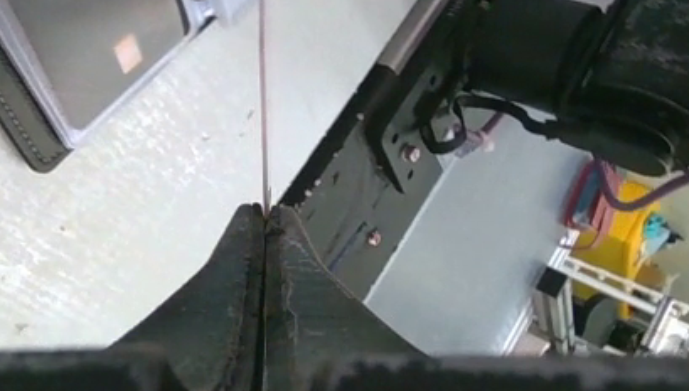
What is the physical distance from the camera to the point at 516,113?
41.3 cm

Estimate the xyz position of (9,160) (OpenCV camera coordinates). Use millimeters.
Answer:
(-101, -10, 209)

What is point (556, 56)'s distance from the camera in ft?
1.23

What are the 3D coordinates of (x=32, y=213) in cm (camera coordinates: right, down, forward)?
(-10.0, 0.6, 22.3)

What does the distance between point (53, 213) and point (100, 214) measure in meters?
0.02

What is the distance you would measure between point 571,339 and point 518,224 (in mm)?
316

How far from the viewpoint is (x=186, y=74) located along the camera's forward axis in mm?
255

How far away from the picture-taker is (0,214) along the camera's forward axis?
0.701ft

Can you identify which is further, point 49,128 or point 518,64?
point 518,64

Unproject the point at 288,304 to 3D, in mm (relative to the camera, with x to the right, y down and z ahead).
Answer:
(-7, 13, 92)

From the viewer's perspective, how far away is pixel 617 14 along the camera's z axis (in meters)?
0.37

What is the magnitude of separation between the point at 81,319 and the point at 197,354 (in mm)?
205

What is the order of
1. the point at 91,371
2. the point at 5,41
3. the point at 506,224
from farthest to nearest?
the point at 506,224, the point at 5,41, the point at 91,371

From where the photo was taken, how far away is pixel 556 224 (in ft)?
2.66

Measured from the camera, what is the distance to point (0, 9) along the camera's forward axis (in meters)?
0.18

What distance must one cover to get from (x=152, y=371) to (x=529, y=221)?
0.70 m

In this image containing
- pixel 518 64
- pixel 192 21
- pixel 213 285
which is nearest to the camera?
pixel 213 285

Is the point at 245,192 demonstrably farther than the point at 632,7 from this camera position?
No

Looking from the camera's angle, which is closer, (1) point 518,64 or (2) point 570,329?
(1) point 518,64

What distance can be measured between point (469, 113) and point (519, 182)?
19.2cm

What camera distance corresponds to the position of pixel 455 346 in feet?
2.19

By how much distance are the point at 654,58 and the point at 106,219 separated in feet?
0.82

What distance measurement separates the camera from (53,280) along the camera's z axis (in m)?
0.24
